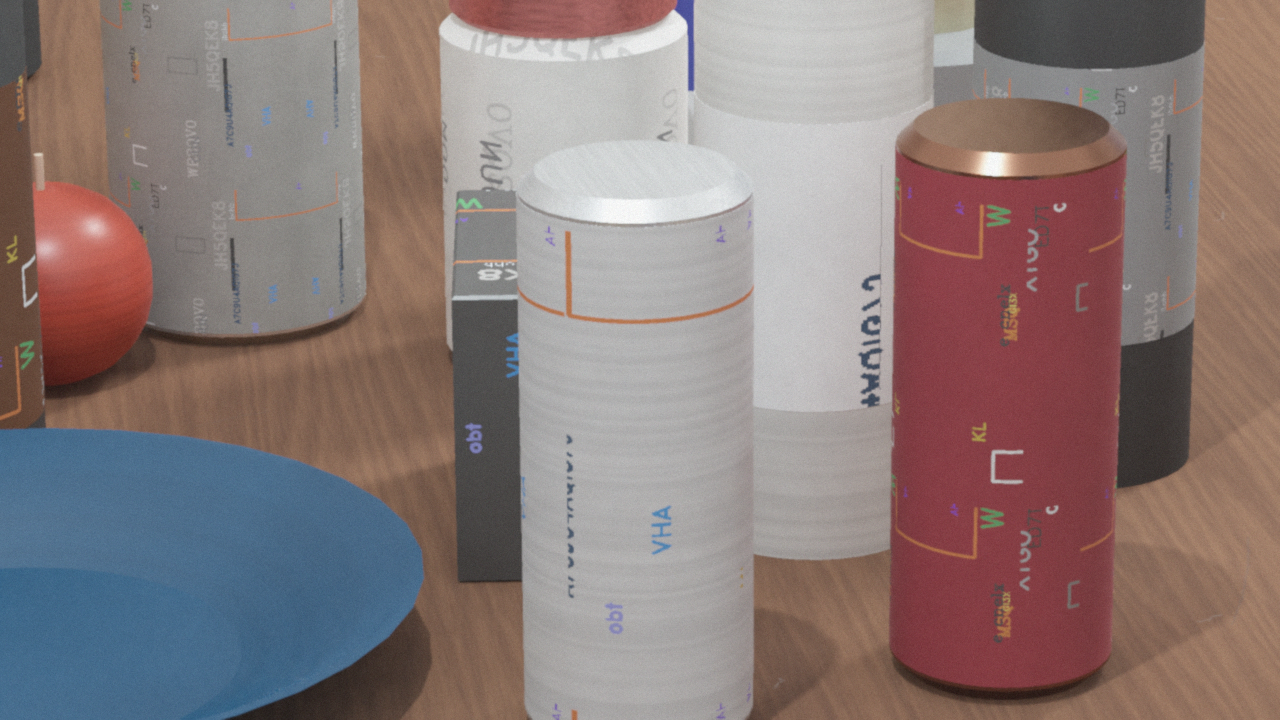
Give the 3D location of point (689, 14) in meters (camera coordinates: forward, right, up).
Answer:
(1.299, 0.014, 0.101)

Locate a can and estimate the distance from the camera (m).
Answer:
(1005, 395), 1.012 m

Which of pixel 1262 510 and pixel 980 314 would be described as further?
pixel 1262 510

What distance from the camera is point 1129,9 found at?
1.126 meters

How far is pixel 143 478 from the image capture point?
1.132 m

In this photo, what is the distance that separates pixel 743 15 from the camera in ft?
3.558

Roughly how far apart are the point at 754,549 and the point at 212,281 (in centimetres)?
22.0

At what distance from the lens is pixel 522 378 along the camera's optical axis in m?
0.997

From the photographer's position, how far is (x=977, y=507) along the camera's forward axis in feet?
3.355

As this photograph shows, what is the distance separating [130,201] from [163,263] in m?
0.020

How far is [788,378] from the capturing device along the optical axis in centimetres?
110.9

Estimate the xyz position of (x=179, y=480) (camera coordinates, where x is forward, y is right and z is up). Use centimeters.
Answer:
(112.9, -11.7, -3.1)

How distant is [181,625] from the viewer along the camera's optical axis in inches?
42.42

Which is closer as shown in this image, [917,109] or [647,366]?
[647,366]

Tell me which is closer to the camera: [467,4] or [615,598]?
[615,598]

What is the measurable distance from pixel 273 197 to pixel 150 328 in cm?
5.6

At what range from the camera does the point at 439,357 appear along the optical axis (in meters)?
1.271

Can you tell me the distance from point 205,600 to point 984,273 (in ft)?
0.720
